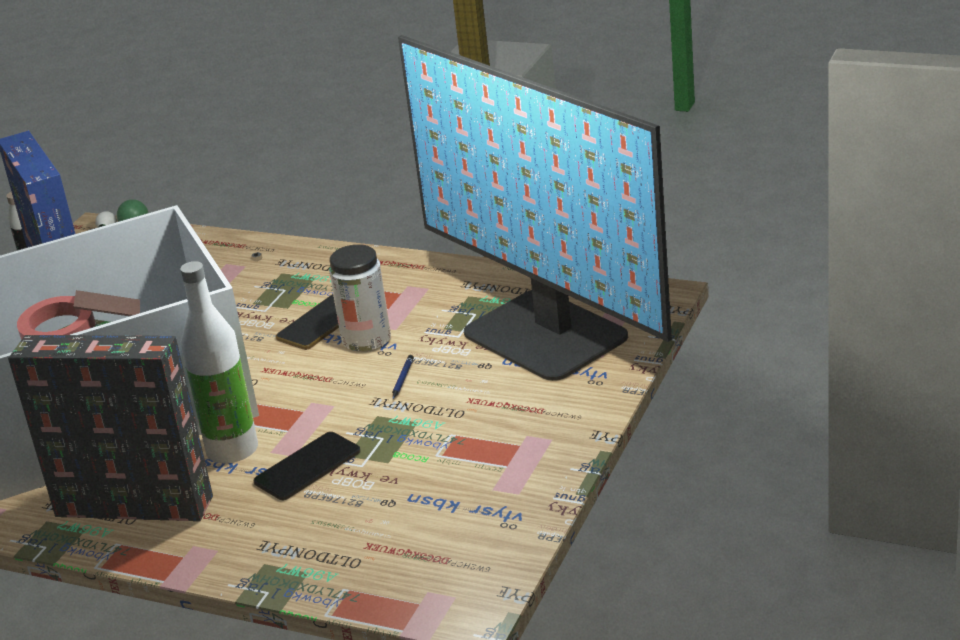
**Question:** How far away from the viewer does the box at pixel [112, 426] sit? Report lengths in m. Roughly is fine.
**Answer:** 2.3 m

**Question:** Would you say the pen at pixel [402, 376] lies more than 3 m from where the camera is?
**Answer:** No

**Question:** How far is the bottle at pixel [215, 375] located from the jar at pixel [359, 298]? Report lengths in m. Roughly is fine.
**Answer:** 0.3 m

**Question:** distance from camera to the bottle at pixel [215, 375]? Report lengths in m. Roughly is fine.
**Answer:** 2.4 m

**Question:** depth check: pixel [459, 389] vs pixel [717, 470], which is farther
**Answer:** Pixel [717, 470]

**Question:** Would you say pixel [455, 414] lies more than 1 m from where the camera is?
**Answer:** Yes

